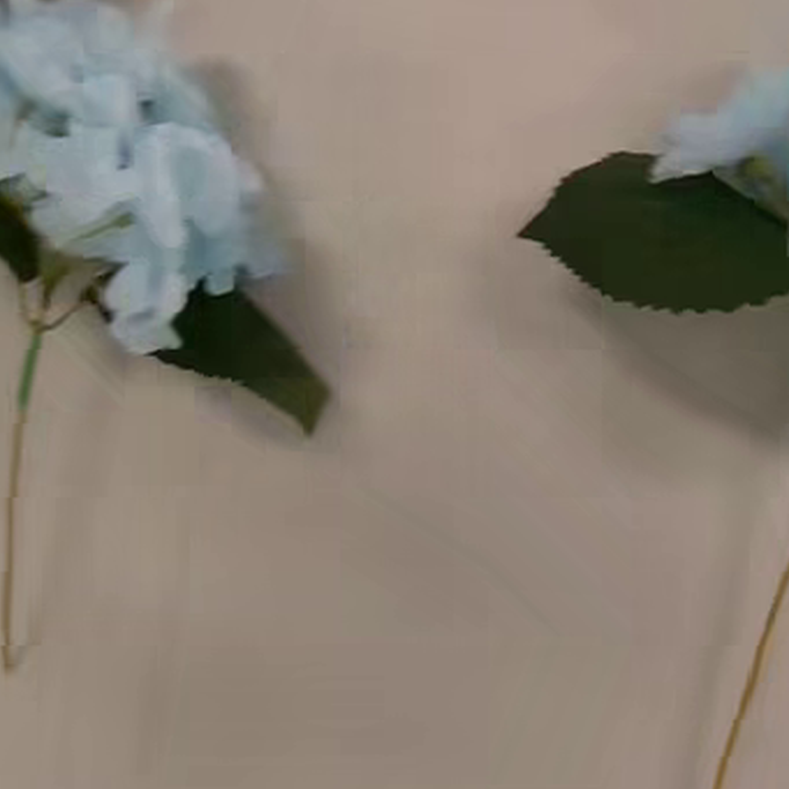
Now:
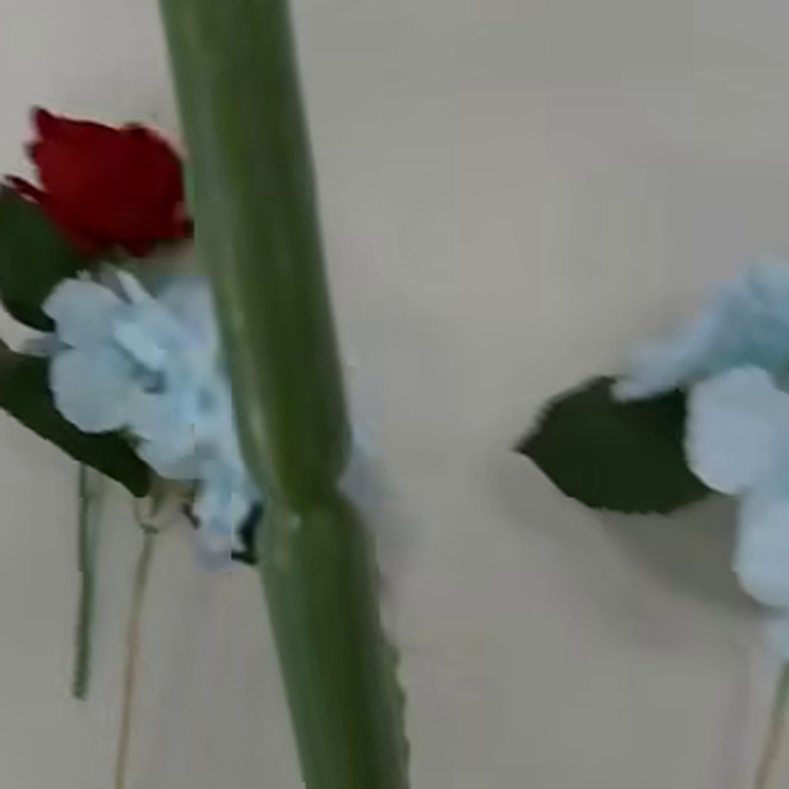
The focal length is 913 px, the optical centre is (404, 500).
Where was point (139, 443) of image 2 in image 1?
[31, 205]
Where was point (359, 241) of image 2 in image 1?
out of view
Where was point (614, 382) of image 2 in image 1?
[652, 159]
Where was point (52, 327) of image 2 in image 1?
out of view
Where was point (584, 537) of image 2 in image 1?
[579, 349]
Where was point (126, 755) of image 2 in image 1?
[8, 597]
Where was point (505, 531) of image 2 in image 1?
[484, 338]
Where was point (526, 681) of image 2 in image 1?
[500, 512]
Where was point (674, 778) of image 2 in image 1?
[662, 617]
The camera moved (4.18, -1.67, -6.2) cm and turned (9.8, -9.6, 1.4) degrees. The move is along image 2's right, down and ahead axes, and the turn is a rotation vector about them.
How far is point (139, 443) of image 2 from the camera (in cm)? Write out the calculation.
In image 1: (31, 205)
Lens distortion: small
Without the rotation = (31, 205) rotated by (-9.8, 9.6, -1.4) degrees = (205, 387)
Shift in x = 205 − 139 = 66 px
Pixels from centre = 205 − 404 = -199 px
Depth = (focal length × move right − pixels from centre × move ahead) ÷ shift = (913 × 4.18 − (-199) × (-6.2)) ÷ 66 = (3816.34 − 1233.8) ÷ 66 = 2582.54 ÷ 66 = 39.1 cm
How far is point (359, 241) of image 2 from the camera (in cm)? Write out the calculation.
In image 1: out of view, so can't triangulate
Depth by eye ≈ 42.6 cm
